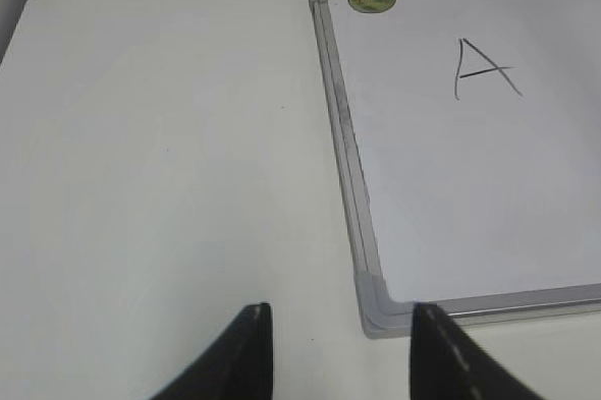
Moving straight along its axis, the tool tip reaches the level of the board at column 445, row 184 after 31 centimeters.
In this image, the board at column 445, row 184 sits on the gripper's right.
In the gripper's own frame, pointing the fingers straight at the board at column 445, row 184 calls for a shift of 10 centimeters to the right and 6 centimeters down.
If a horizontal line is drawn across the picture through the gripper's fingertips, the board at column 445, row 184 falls above it.
